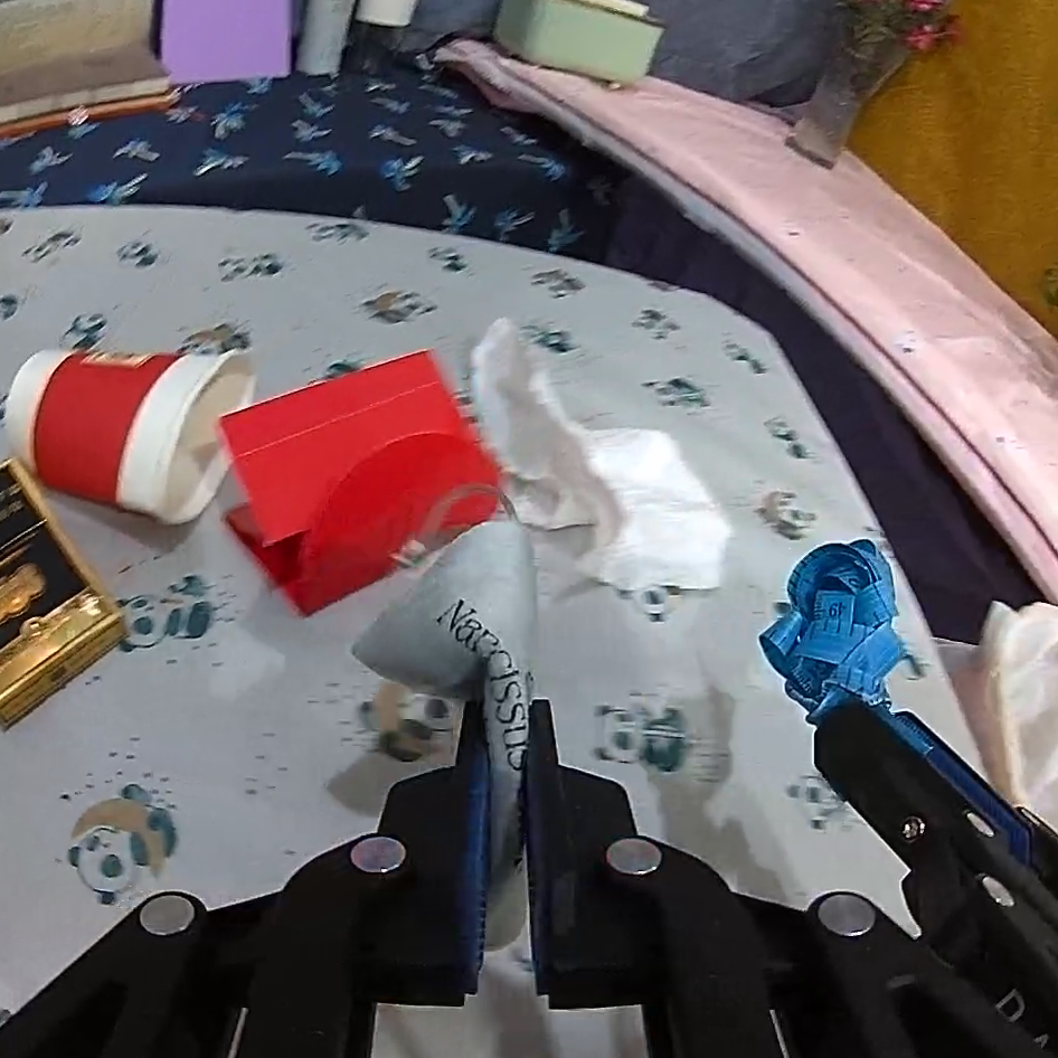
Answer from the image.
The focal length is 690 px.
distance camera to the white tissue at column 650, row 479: 289 millimetres
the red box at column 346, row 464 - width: 94 millimetres
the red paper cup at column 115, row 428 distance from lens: 204 millimetres
